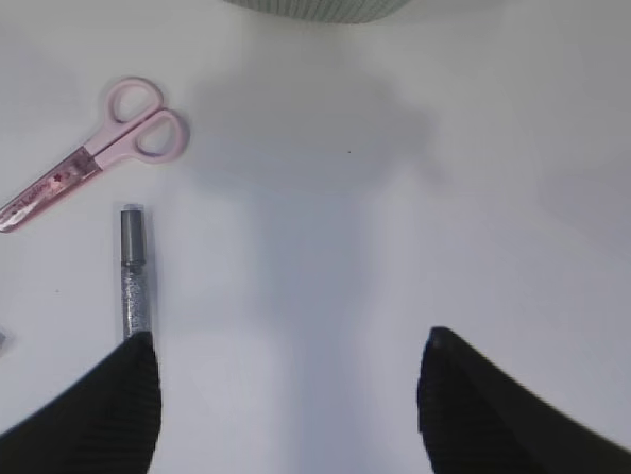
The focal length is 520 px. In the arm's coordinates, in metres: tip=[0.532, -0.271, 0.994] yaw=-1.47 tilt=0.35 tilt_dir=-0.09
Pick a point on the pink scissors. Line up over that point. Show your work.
Pink scissors: pixel (115, 144)
Spot straight below the gripper: (259, 248)
Offset right in the picture ≈ -0.084 m
Offset up in the picture ≈ 0.063 m
Picture right, in the arm's axes = (cos(yaw), sin(yaw)) = (cos(-1.47), sin(-1.47)) = (0.101, -0.995)
Picture up, in the arm's axes = (-sin(yaw), cos(yaw)) = (0.995, 0.101)
Move = offset right × picture right + offset up × picture up = -0.084 × (0.101, -0.995) + 0.063 × (0.995, 0.101) = (0.054, 0.090) m
New position = tip + move = (0.532, -0.271) + (0.054, 0.090) = (0.586, -0.181) m
Distance to move = √(0.054² + 0.090²) = 0.105 m
Lined up before the move (within 0.02 m)? 0.105 ≥ 0.02, so no
